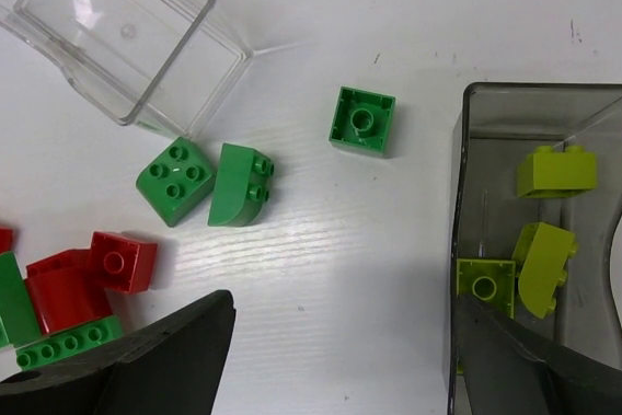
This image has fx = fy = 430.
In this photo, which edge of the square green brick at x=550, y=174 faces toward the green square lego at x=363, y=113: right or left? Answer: left
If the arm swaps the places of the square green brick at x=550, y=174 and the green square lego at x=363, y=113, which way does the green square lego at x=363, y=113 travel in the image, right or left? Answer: right
